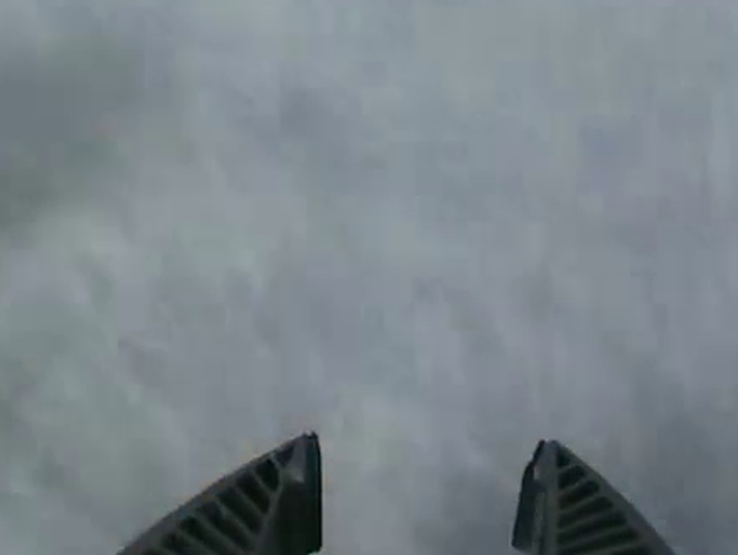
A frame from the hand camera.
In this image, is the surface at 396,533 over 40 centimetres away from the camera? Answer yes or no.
no
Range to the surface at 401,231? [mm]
233 millimetres
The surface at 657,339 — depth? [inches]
8.3 inches
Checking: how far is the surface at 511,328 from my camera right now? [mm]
214 millimetres
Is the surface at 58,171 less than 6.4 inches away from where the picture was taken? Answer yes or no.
no
